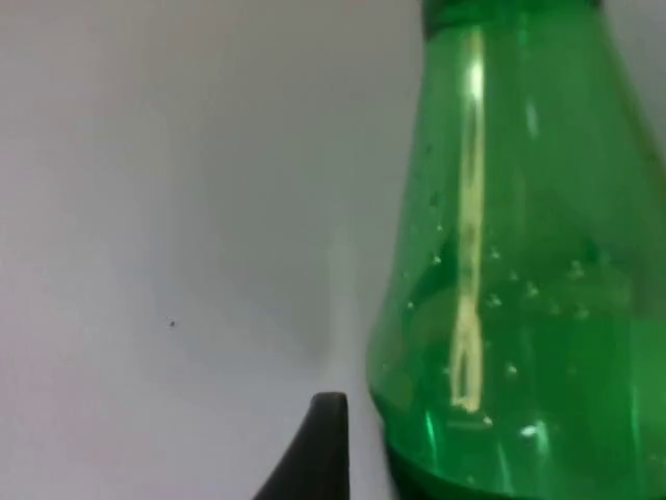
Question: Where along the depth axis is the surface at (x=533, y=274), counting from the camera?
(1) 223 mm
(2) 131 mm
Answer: 2

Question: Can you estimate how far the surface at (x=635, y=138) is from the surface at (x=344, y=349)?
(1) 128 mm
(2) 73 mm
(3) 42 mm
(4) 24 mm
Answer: 2

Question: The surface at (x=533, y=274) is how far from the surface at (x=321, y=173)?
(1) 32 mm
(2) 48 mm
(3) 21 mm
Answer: 2

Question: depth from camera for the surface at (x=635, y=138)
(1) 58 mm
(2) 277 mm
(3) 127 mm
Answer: 3

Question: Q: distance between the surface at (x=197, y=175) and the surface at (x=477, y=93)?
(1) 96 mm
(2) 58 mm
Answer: 2

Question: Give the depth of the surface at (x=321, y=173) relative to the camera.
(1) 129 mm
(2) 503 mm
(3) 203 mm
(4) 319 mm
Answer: 1

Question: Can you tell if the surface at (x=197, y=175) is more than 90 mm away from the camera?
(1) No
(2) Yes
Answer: 2

